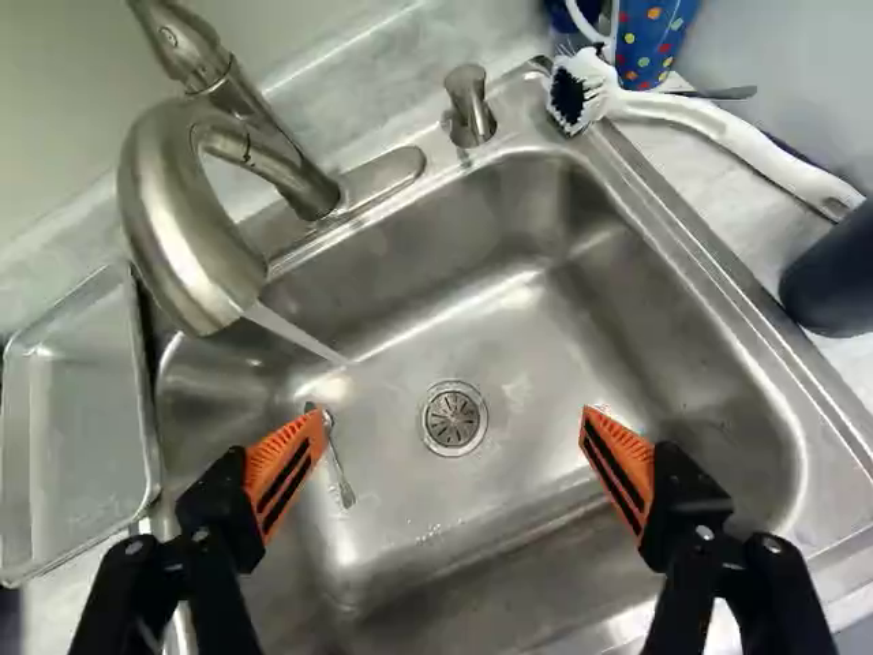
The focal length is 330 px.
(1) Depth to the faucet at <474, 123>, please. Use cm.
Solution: roughly 35.0cm
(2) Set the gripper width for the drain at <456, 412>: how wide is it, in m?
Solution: roughly 0.103m
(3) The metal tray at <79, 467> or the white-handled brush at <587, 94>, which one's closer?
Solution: the white-handled brush
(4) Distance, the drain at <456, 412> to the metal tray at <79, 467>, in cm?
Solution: roughly 44.5cm
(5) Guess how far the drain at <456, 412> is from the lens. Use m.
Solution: roughly 0.509m
